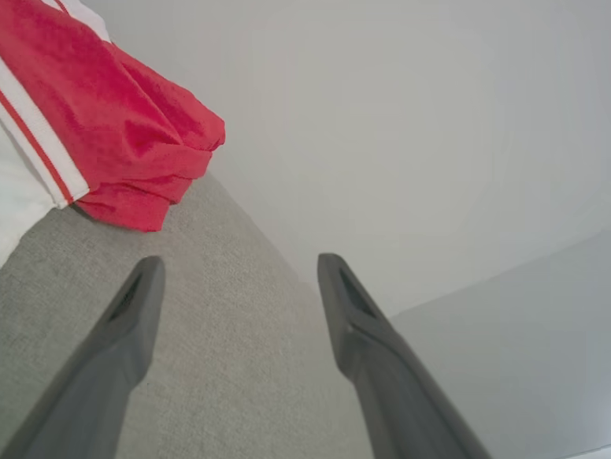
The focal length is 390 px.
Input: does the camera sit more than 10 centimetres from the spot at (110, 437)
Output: No
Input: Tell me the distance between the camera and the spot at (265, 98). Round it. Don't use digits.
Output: Fifty-three centimetres
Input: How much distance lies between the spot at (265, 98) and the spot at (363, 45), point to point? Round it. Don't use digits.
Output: Fifteen centimetres
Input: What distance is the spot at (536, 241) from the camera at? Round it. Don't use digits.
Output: Seventy-three centimetres
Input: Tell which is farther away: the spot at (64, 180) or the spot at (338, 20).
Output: The spot at (338, 20)
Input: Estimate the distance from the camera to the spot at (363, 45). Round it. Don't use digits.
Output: Fifty centimetres
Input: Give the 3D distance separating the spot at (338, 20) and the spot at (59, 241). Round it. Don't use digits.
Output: Forty-three centimetres
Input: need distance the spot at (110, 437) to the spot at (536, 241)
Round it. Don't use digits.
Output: Seventy-nine centimetres
